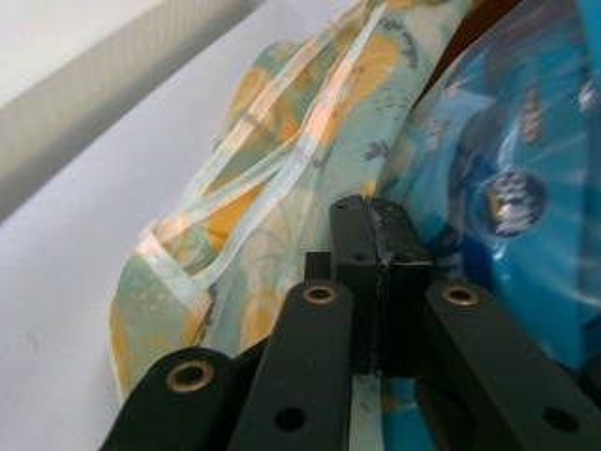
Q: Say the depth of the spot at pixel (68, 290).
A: approx. 149 mm
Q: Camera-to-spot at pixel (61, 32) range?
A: approx. 198 mm
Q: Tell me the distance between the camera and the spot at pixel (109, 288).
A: approx. 155 mm
